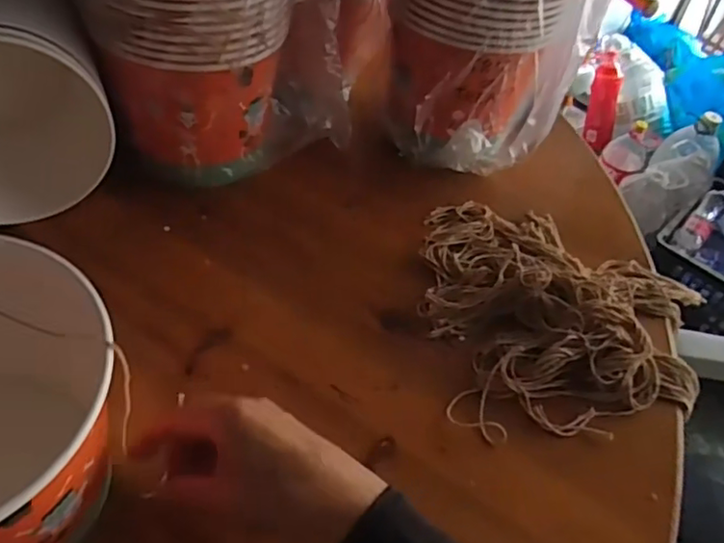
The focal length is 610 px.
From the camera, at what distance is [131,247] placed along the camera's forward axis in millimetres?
491

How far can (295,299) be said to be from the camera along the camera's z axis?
0.49 m

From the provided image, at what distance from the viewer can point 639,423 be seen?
45.9cm

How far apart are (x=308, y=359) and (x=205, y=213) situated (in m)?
0.18

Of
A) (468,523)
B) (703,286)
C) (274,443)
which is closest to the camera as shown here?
(274,443)

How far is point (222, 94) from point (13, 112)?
0.705ft

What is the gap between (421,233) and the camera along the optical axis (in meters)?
0.56

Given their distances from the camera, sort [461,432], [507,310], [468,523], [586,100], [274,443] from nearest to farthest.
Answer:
1. [274,443]
2. [468,523]
3. [461,432]
4. [507,310]
5. [586,100]

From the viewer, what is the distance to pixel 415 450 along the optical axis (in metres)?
0.42

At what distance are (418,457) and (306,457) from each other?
126 millimetres

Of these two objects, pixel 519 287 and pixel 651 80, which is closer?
pixel 519 287

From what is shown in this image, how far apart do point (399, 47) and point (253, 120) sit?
0.16 meters

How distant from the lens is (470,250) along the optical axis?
1.809 ft

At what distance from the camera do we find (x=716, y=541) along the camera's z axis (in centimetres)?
75.5

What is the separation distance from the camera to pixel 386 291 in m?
0.51

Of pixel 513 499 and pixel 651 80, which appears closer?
pixel 513 499

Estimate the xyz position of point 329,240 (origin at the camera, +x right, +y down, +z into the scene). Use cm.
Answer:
(-2.9, -2.8, 54.3)

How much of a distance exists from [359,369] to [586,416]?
0.559 feet

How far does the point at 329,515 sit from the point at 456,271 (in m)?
0.27

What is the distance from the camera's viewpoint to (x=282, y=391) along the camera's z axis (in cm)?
43.7

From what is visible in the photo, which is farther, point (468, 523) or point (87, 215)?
point (87, 215)

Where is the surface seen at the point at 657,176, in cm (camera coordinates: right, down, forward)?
(70.7, -22.7, 149.4)

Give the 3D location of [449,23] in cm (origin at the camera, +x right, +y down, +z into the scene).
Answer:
(7.3, -20.7, 51.3)
